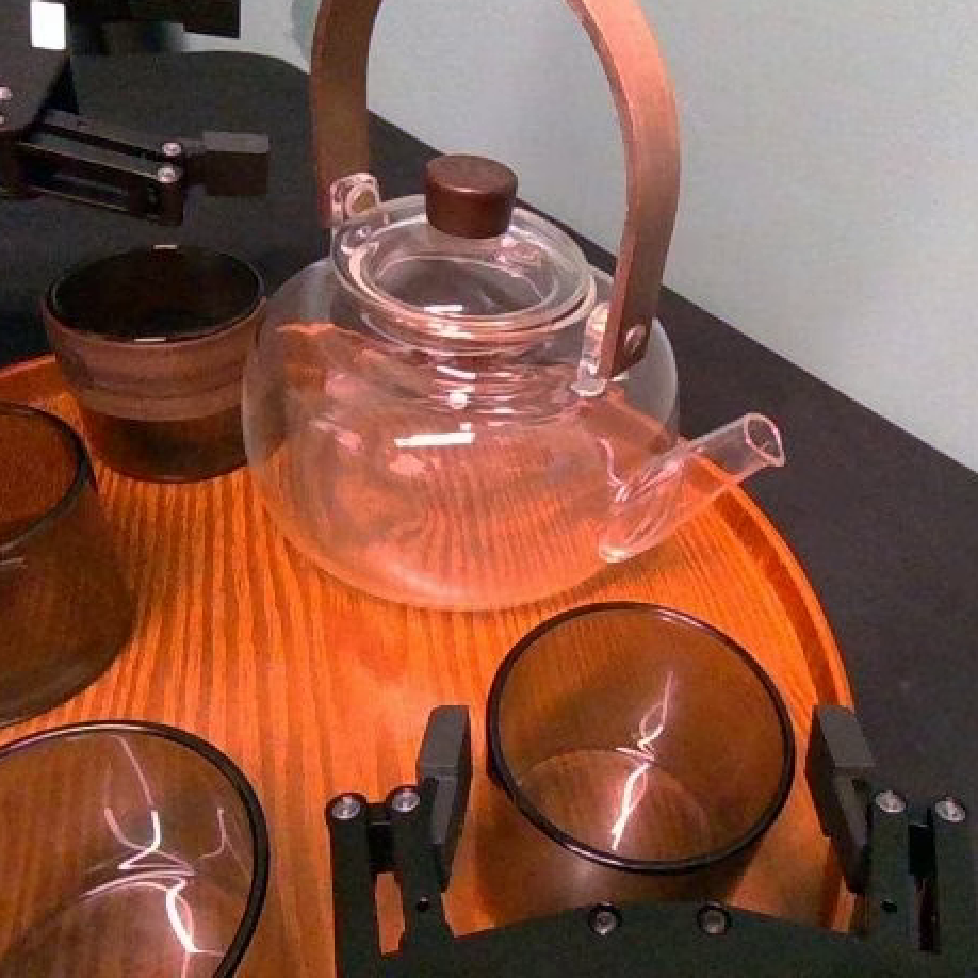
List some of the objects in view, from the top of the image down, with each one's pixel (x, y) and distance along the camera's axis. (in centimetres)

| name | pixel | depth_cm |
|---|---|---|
| brown glass cup | [152, 344] | 25.6 |
| brown glass cup | [636, 751] | 22.4 |

